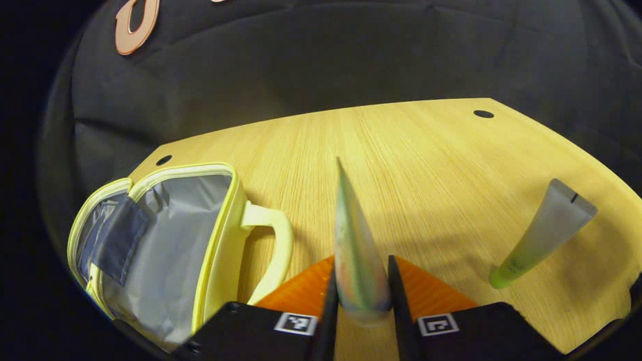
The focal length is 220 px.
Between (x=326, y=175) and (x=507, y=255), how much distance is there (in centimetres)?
28.1

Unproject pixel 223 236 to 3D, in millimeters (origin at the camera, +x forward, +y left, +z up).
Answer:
(188, 94, -60)

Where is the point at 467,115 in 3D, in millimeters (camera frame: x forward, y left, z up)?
(422, -347, 178)

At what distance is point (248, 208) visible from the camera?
0.787 feet

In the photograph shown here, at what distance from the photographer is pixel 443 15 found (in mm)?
331

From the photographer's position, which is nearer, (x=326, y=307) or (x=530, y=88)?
(x=326, y=307)

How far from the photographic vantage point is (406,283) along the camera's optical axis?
0.10 metres

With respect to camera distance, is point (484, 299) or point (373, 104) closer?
point (484, 299)

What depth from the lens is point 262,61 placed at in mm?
443

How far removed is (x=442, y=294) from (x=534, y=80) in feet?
2.89

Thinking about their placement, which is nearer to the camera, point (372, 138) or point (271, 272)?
point (271, 272)

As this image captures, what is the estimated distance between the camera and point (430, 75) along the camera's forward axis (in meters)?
0.46

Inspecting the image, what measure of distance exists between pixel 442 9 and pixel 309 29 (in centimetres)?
34.0

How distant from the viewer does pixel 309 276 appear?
0.402 feet

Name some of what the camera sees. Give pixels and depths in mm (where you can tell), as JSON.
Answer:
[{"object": "wooden table", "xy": [423, 146], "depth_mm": 352}, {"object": "pale green skin care tube", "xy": [352, 236]}, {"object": "small yellow suitcase", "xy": [164, 242]}]

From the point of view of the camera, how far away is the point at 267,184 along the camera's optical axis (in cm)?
35.1

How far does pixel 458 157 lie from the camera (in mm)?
311

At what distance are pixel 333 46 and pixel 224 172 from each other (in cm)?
39.3
